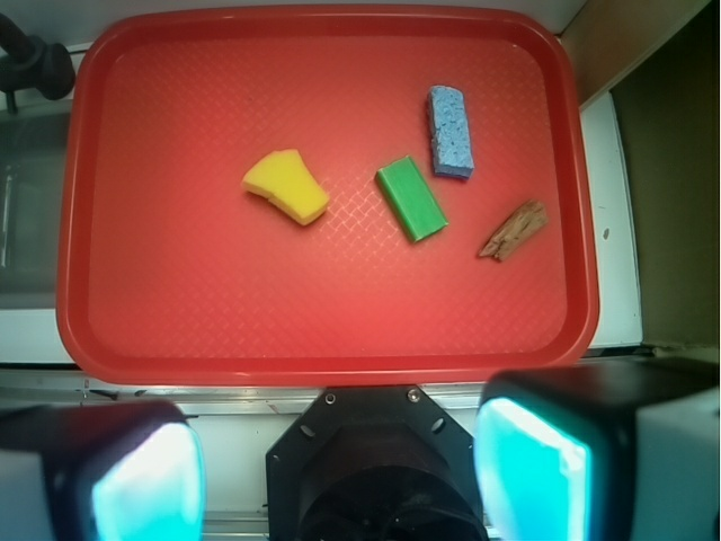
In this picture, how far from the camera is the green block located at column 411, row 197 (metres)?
0.282 metres
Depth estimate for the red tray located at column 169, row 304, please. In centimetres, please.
28.1 centimetres
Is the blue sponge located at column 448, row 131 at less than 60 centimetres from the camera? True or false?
true
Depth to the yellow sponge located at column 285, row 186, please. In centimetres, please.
27.0 centimetres
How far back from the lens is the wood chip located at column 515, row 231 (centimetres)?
28.2 centimetres
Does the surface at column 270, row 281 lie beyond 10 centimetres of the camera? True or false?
true
